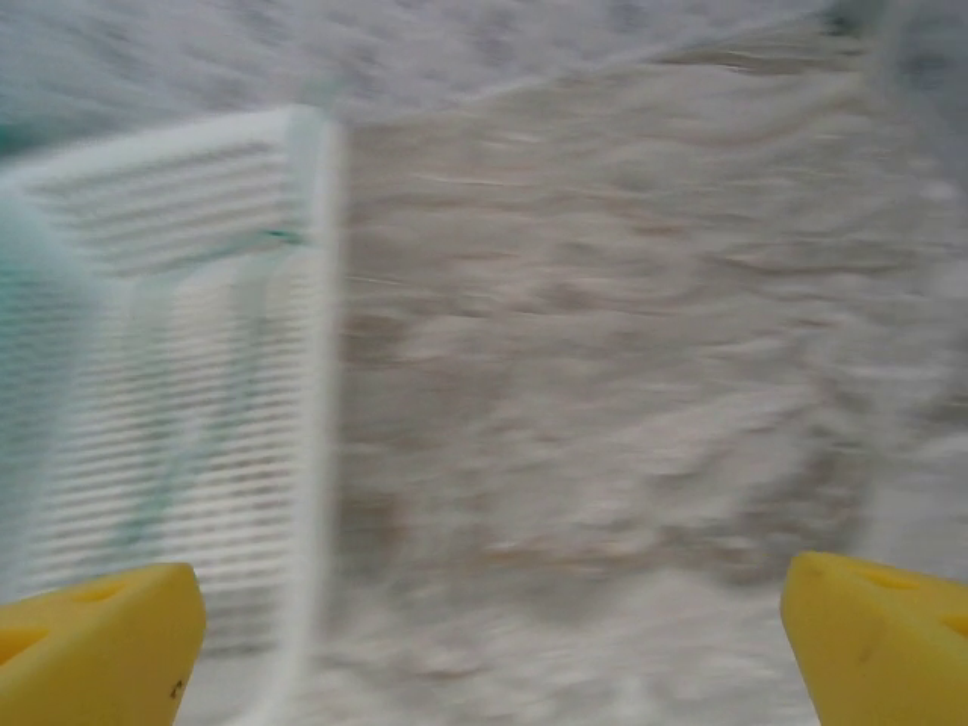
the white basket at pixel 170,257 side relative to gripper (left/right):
left
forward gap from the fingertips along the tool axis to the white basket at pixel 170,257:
356 millimetres
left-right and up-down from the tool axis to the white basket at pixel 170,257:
232 millimetres to the left, 42 millimetres down
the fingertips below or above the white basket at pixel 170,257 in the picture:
below
